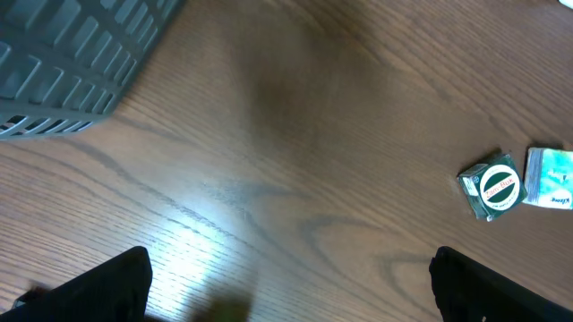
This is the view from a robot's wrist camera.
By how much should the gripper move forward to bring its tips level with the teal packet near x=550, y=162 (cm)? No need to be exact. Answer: Around 25cm.
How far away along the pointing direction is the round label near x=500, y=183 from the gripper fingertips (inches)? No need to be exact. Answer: Around 9in.
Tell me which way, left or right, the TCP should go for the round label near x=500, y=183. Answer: Right.
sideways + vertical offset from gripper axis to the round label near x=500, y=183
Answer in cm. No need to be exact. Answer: Right 26cm; down 11cm.
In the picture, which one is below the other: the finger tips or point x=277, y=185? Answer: The finger tips.
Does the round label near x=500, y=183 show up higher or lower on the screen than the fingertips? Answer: Higher.
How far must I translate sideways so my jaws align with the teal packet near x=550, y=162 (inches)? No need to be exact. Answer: Right 13in.
